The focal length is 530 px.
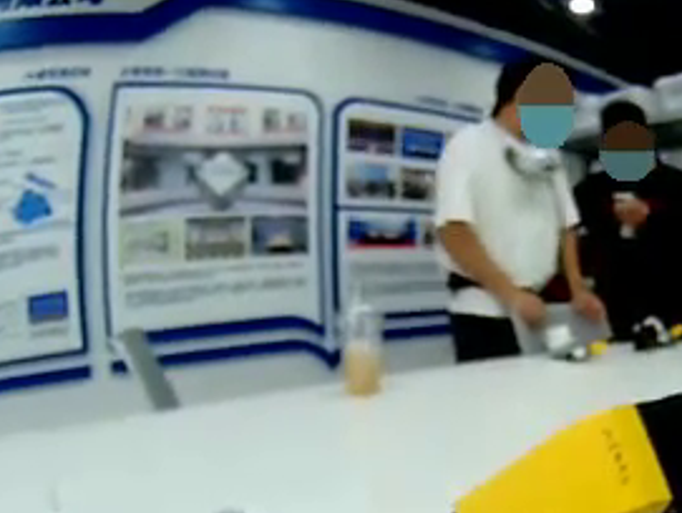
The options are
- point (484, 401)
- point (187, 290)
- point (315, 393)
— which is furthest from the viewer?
point (187, 290)

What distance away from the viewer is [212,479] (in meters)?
0.601

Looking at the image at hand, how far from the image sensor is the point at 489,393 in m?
0.961

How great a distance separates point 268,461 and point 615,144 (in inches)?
62.21

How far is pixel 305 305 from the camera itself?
2401 millimetres

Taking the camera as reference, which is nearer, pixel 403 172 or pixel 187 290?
pixel 187 290

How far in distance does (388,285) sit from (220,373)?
0.906m

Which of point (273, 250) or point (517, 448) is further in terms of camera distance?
point (273, 250)

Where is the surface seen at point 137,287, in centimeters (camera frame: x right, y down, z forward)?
(-84.6, 8.8, 209.2)

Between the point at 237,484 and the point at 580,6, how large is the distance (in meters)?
3.100

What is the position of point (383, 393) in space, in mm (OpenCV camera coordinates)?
(83, 274, 1049)

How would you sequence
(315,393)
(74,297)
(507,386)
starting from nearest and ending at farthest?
(507,386) → (315,393) → (74,297)

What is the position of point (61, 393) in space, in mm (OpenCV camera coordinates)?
(-1177, 466, 1931)

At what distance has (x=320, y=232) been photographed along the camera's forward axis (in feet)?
8.027

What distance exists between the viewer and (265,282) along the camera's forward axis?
7.628 ft

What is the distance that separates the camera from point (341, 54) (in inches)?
99.29

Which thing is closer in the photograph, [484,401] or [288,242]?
[484,401]

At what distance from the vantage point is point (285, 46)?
94.54 inches

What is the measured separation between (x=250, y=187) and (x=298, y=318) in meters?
0.615

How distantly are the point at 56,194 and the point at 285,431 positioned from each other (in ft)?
5.502

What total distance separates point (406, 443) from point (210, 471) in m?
0.267

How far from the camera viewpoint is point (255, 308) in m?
2.300

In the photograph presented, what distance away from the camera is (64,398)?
193.2 centimetres
